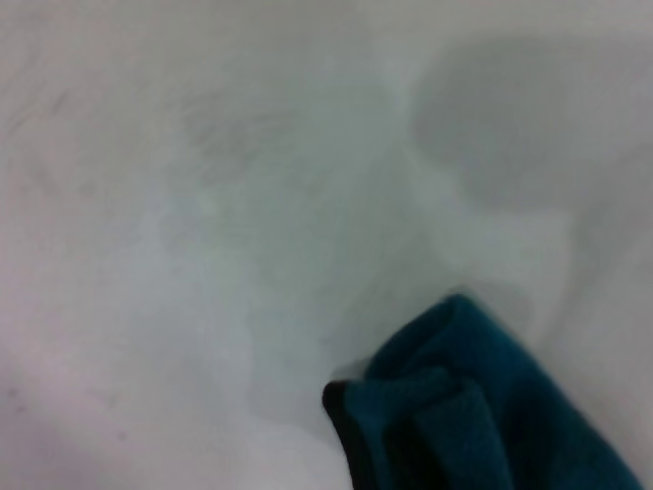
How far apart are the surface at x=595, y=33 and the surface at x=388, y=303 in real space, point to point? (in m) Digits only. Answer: 0.104
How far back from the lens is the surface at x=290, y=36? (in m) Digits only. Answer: 0.177
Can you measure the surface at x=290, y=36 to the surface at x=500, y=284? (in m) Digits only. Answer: 0.096
